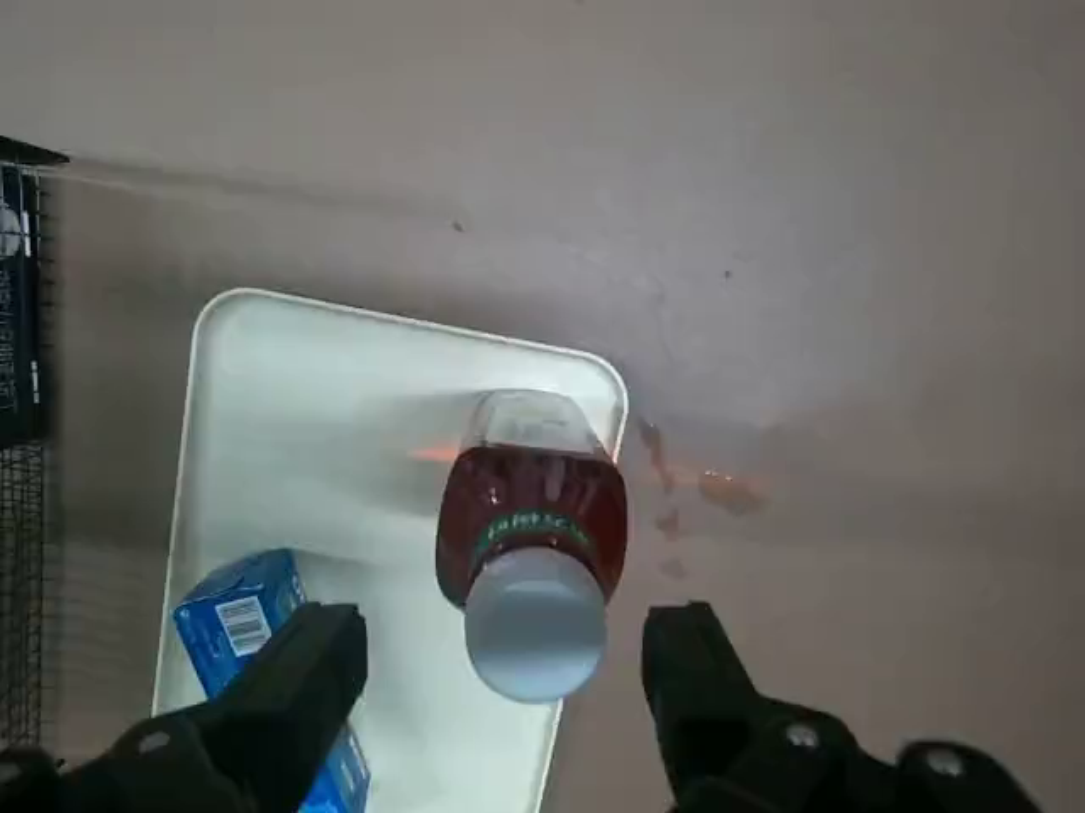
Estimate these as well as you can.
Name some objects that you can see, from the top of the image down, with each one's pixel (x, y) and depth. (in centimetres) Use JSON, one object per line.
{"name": "black wire mesh basket", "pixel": [26, 282], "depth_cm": 37.0}
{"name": "white tray", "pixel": [331, 434], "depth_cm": 41.4}
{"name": "red bottle with white cap", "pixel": [533, 527], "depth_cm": 20.5}
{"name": "blue box", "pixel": [238, 607], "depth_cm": 36.8}

